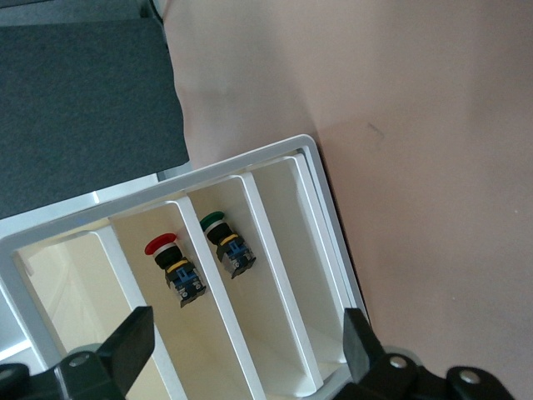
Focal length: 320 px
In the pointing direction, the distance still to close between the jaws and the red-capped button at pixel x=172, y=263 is 7 in.
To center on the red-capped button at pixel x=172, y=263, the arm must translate left.
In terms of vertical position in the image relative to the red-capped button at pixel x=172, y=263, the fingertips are further down.
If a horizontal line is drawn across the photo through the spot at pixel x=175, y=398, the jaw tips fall above it.
